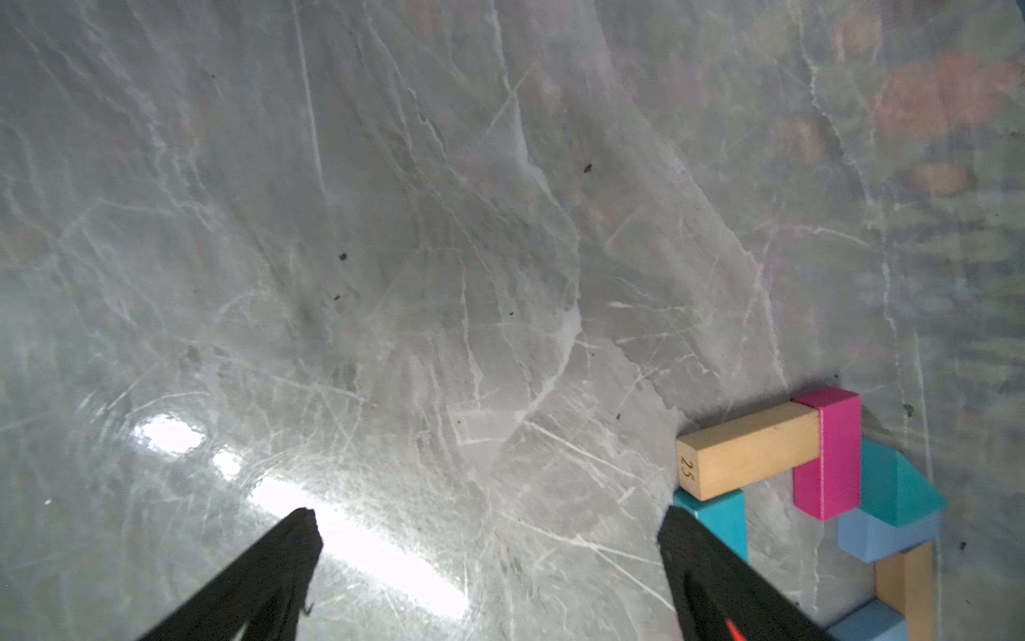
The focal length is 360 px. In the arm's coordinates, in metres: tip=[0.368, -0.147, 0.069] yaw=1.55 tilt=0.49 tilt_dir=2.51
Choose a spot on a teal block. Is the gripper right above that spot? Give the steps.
Teal block: at (902, 497)
Spot straight below the gripper: (460, 441)
Error right in the picture ~ 0.221 m
Error up in the picture ~ -0.040 m
Picture right, in the arm's axes = (cos(yaw), sin(yaw)) = (cos(1.55), sin(1.55)) = (0.021, 1.000)
Picture up, in the arm's axes = (-sin(yaw), cos(yaw)) = (-1.000, 0.021)
Move = error right * picture right + error up * picture up = 0.221 * (0.021, 1.000) + (-0.040) * (-1.000, 0.021) = (0.045, 0.220) m
New position = tip + move = (0.368, -0.147) + (0.045, 0.220) = (0.413, 0.073) m
Distance to move = sqrt(0.045**2 + 0.220**2) = 0.225 m
Lined up (within 0.02 m)? 0.225 >= 0.02, so no
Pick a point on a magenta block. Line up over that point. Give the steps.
Magenta block: at (827, 479)
Spot straight below the gripper: (460, 441)
Error right in the picture ~ 0.192 m
Error up in the picture ~ -0.035 m
Picture right, in the arm's axes = (cos(yaw), sin(yaw)) = (cos(1.55), sin(1.55)) = (0.021, 1.000)
Picture up, in the arm's axes = (-sin(yaw), cos(yaw)) = (-1.000, 0.021)
Move = error right * picture right + error up * picture up = 0.192 * (0.021, 1.000) + (-0.035) * (-1.000, 0.021) = (0.039, 0.191) m
New position = tip + move = (0.368, -0.147) + (0.039, 0.191) = (0.407, 0.044) m
Distance to move = sqrt(0.039**2 + 0.191**2) = 0.195 m
Lined up already (within 0.02 m)? 0.195 >= 0.02, so no
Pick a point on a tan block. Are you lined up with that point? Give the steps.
Tan block: at (731, 455)
Spot straight below the gripper: (460, 441)
Error right in the picture ~ 0.127 m
Error up in the picture ~ -0.015 m
Picture right, in the arm's axes = (cos(yaw), sin(yaw)) = (cos(1.55), sin(1.55)) = (0.021, 1.000)
Picture up, in the arm's axes = (-sin(yaw), cos(yaw)) = (-1.000, 0.021)
Move = error right * picture right + error up * picture up = 0.127 * (0.021, 1.000) + (-0.015) * (-1.000, 0.021) = (0.018, 0.127) m
New position = tip + move = (0.368, -0.147) + (0.018, 0.127) = (0.386, -0.020) m
Distance to move = sqrt(0.018**2 + 0.127**2) = 0.128 m
Lined up (within 0.02 m)? 0.128 >= 0.02, so no
